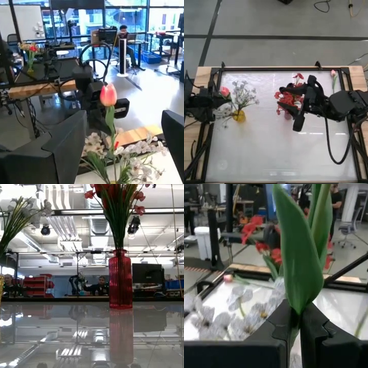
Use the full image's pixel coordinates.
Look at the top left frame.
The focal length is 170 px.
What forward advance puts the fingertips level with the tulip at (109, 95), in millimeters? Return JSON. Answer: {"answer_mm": 221}
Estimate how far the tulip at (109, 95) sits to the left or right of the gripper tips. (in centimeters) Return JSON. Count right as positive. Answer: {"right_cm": -1.8}
